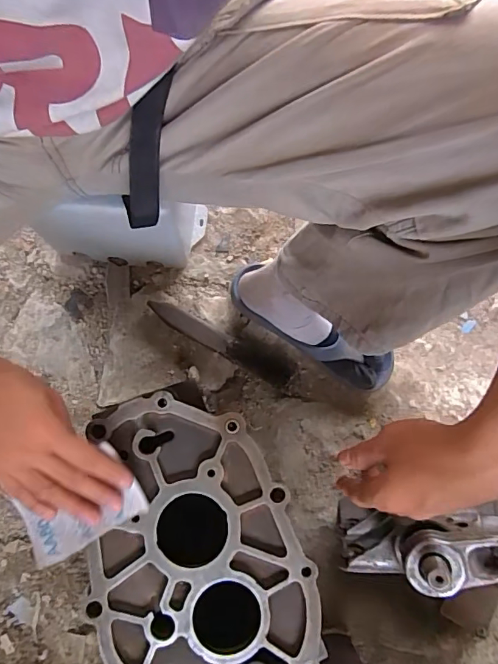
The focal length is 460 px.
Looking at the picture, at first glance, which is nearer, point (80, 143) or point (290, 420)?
point (80, 143)

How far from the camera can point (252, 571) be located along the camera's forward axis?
0.397m

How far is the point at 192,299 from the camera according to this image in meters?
0.668

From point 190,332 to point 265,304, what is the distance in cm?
12.0

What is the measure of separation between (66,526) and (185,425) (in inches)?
5.12

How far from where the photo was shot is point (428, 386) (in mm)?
675

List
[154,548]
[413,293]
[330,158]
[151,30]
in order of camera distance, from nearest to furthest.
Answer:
[151,30] < [330,158] < [154,548] < [413,293]

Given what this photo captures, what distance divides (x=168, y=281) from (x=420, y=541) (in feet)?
1.511

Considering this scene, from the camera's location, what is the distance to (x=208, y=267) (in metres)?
0.681

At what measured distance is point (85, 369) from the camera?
658 mm

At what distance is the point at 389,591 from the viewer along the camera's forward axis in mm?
652

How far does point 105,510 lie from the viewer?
1.268 feet

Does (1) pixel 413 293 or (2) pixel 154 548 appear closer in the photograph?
(2) pixel 154 548

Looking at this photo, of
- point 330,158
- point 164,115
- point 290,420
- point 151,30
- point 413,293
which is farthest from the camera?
point 290,420

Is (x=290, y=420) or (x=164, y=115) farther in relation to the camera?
(x=290, y=420)

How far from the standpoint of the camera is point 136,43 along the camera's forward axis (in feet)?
0.922

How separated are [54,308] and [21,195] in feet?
0.988

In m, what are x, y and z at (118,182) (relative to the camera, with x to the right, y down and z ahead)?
(-0.120, -0.137, 0.424)

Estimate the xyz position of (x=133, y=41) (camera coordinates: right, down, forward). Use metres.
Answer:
(-0.070, -0.176, 0.281)

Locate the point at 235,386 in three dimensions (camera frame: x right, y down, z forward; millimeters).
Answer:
(-20, 78, 658)

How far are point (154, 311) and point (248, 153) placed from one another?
0.347 m

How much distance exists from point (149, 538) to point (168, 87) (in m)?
0.362

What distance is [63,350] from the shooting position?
66.1cm
